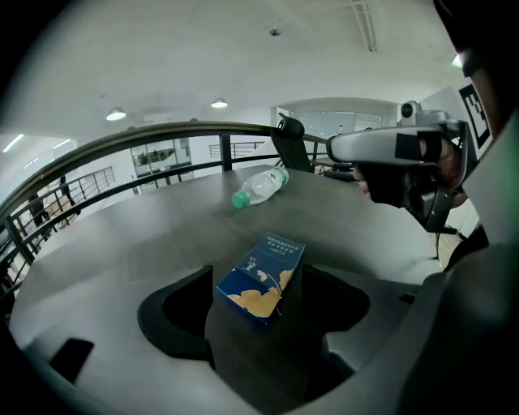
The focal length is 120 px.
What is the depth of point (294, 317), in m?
0.09
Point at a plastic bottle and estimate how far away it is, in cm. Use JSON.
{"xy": [260, 186], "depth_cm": 27.9}
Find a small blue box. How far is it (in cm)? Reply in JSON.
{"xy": [256, 284], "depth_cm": 10.1}
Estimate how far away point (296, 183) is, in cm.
44.7
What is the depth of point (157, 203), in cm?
30.6
